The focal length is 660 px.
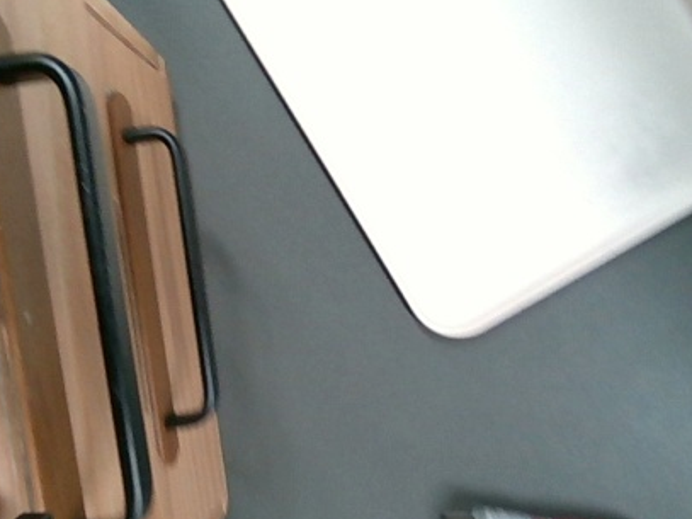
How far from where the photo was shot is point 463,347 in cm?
48.9

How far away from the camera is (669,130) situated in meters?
0.482

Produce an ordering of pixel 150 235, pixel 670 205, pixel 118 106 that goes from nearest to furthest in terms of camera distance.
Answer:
pixel 118 106, pixel 150 235, pixel 670 205

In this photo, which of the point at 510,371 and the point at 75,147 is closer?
the point at 75,147

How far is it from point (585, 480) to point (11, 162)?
444 mm

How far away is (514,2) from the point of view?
1.586ft

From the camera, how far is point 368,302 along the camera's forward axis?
491 mm

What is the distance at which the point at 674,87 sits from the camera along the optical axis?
1.579 feet

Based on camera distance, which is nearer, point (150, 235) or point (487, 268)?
point (150, 235)

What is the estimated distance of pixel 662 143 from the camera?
48.2cm

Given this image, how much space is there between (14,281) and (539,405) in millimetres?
392

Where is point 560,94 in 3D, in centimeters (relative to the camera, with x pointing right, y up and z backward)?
(14.9, 11.5, -48.3)

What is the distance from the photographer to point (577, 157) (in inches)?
19.04

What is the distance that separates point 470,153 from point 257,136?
155mm

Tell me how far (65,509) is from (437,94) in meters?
0.377

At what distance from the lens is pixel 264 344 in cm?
49.3

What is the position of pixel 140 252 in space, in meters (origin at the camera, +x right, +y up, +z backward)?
(-0.112, 0.004, -0.348)

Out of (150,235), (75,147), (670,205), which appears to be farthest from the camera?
(670,205)

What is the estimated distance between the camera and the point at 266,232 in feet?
1.614

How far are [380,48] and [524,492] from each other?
1.122 ft

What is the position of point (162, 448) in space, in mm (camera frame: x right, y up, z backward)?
(-100, -103, -344)

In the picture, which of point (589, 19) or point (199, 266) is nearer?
point (199, 266)

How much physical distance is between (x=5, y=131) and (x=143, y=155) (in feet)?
0.556
